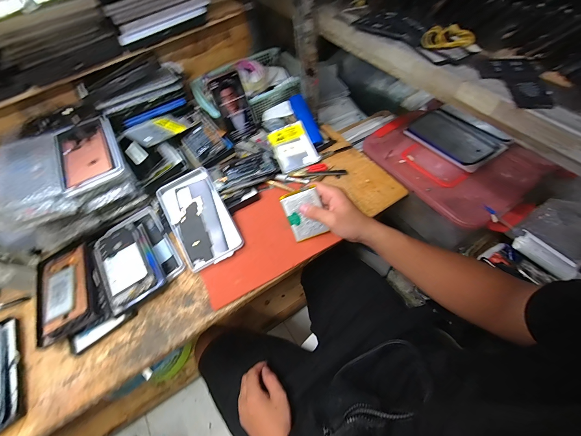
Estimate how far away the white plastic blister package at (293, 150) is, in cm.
59.3
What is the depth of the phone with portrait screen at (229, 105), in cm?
61.3
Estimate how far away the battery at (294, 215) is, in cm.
46.5
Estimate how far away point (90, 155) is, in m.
0.504
